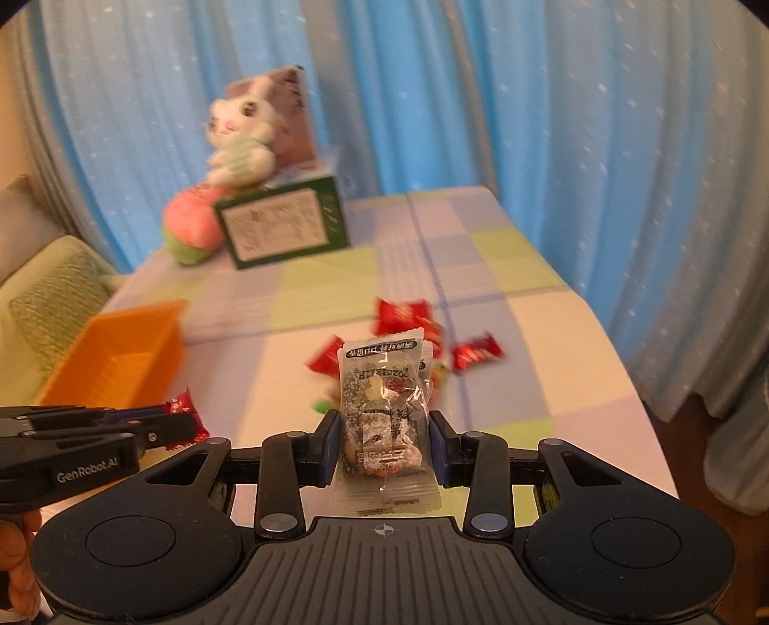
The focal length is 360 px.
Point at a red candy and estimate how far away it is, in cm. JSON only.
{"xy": [481, 348], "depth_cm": 35.4}
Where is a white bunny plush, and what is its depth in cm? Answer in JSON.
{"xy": [244, 124], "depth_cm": 47.0}
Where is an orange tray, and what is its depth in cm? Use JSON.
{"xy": [124, 361], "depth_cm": 44.7}
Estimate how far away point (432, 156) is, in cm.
78.3
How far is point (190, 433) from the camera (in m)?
0.184
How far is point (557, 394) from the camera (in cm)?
30.9
